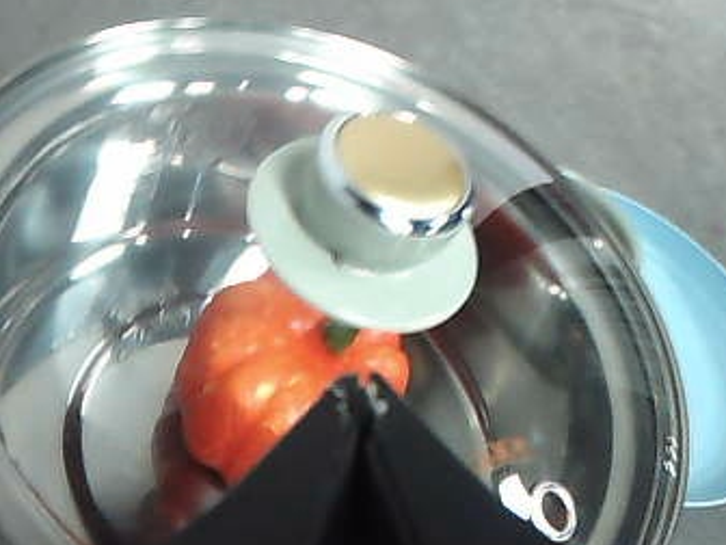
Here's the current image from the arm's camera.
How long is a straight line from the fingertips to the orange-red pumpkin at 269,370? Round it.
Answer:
7 inches
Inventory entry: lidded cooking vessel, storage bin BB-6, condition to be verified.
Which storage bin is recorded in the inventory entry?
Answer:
Storage bin BB-6
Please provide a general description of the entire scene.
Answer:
An orange-red, pumpkin-shaped object with a green stem is seen through a transparent lid topped by a pale green and gold-coloured knob. The dark tips of a gripper extend from the bottom edge, and part of a light blue object is visible at the right. The surrounding surface is grey.
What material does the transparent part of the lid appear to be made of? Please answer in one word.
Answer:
Glass
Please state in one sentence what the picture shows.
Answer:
The picture shows a gripper positioned above a clear-lidded vessel with an orange-red, pumpkin-like item visible beneath the lid.
